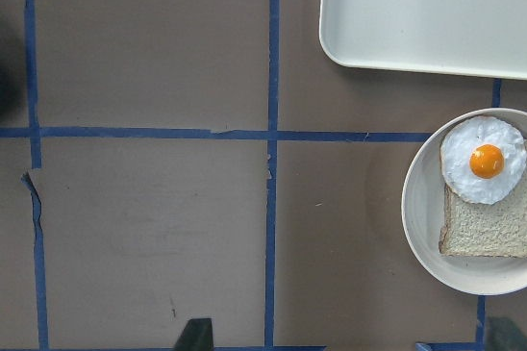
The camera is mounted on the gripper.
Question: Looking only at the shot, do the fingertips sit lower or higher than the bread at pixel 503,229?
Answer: In the shot, the fingertips appear lower than the bread at pixel 503,229.

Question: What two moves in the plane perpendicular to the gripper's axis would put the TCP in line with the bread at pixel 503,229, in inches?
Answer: You'd move 7.5 in right and 1.7 in down.

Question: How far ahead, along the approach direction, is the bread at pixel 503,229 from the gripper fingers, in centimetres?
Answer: 31.5 cm.

